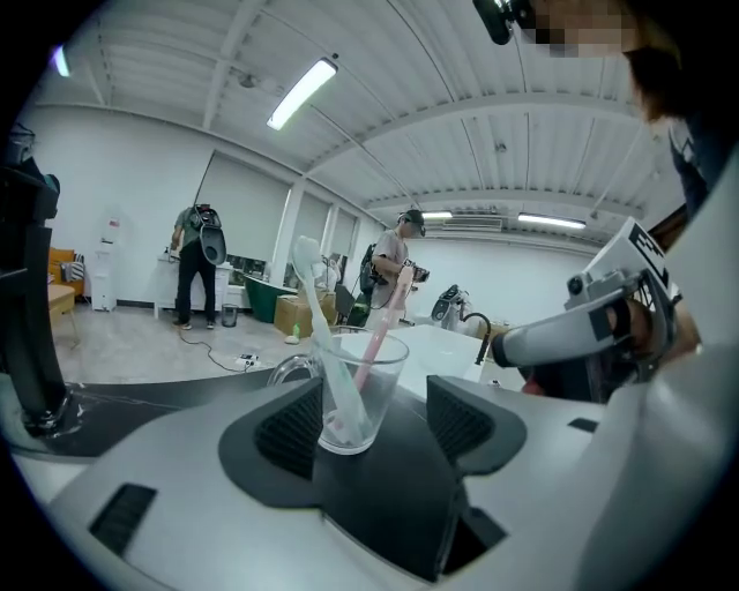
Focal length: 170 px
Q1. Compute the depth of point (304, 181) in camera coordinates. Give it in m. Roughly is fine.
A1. ~3.00 m.

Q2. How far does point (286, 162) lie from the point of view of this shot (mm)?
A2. ~2421 mm.

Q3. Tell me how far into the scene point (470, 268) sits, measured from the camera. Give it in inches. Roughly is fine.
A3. ~148 in.

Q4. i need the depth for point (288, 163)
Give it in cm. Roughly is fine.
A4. ~244 cm.

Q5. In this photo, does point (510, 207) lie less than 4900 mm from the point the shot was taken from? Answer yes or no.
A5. Yes.

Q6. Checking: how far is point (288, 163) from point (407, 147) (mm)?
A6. ~2019 mm.

